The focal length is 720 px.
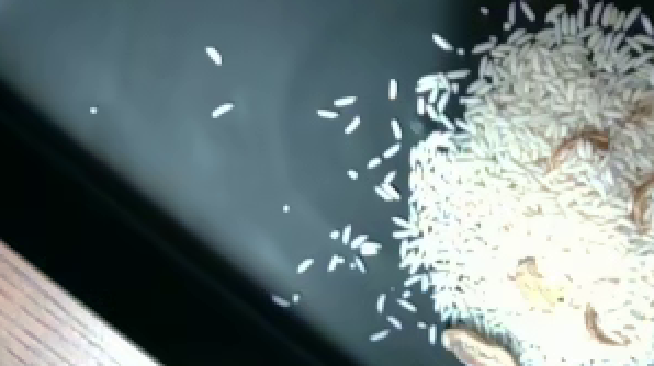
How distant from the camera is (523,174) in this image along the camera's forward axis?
20.9 centimetres

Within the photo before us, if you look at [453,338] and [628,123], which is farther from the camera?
[453,338]

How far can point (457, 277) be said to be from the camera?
22.1 cm

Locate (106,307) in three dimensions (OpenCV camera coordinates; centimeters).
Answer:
(-5.9, 3.4, 20.0)

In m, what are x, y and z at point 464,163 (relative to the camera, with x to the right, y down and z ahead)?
(0.042, -0.006, 0.213)

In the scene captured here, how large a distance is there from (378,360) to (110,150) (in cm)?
10.8

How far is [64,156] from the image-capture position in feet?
0.765

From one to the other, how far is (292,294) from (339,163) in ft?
0.151

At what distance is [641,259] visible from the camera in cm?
20.5

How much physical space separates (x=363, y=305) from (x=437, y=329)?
2.5 centimetres

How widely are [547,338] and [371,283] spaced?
2.29 inches

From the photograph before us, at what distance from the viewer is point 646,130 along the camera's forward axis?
20.2 centimetres

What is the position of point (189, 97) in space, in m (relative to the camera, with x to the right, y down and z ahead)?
(-0.041, -0.026, 0.223)

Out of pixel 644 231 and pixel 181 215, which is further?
pixel 181 215

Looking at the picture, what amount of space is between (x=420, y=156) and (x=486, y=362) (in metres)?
0.071

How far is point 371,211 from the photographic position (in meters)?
0.222

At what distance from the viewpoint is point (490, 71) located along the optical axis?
0.681 feet

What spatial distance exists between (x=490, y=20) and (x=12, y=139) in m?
0.151

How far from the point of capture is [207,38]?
0.219m

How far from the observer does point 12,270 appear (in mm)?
248
